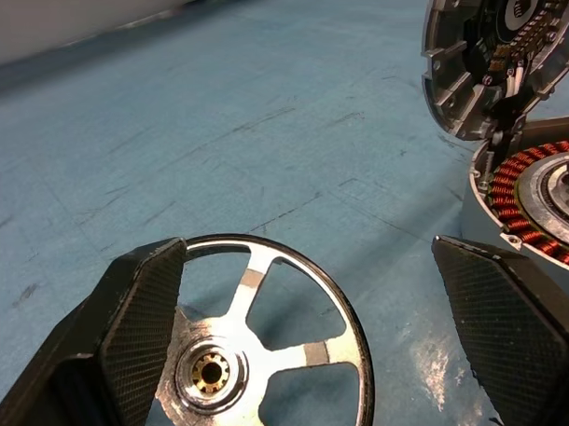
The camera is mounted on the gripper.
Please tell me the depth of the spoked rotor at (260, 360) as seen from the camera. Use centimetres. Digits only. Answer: 9.8
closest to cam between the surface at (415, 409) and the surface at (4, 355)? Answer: surface at (415, 409)
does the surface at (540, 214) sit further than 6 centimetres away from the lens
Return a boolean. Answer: true
